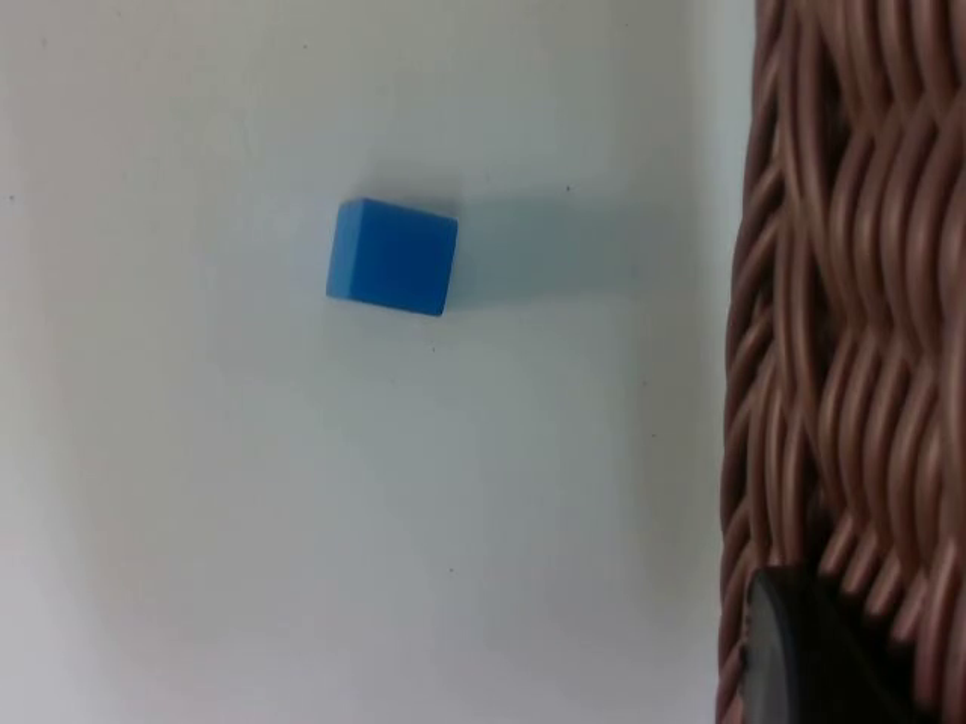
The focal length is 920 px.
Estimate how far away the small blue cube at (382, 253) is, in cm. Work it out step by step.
Real size: about 3.7 cm
Endpoints: (332, 244), (452, 267)
Size in pixels = sqrt((452 - 332)^2 + (267 - 244)^2) = 122 px
Depth = focal length * real size / size in pixels = 920 * 3.7 / 122 = 27.9 cm
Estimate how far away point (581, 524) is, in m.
0.326
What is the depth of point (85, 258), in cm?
26.0
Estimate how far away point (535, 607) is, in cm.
32.1
